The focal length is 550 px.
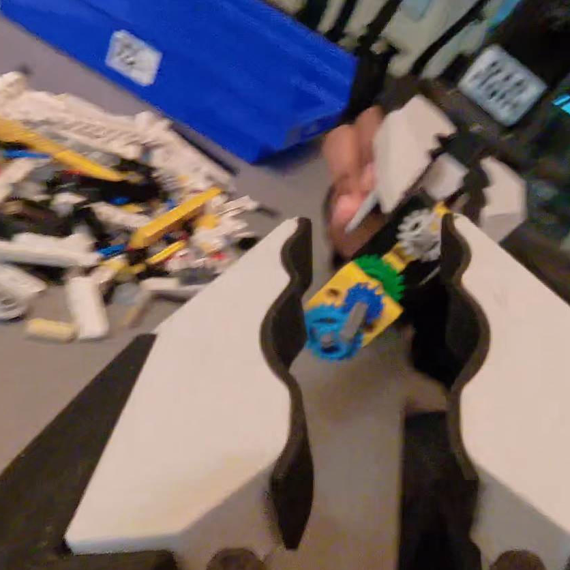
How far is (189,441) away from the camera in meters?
0.08

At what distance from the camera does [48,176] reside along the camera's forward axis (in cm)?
33.1

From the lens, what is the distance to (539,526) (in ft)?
0.20

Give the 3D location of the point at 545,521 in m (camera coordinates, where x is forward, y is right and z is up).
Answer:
(0.061, 0.031, -0.028)

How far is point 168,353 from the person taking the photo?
9.4 centimetres

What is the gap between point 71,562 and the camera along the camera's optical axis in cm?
6.7

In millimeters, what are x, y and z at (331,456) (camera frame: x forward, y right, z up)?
(264, 25, -82)

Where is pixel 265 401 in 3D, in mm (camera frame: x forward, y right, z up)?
(83, -2, -17)

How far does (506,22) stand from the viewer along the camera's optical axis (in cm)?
26.2

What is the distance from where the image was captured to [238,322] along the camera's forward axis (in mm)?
99

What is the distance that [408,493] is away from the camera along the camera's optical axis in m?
0.27

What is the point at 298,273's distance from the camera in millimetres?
120
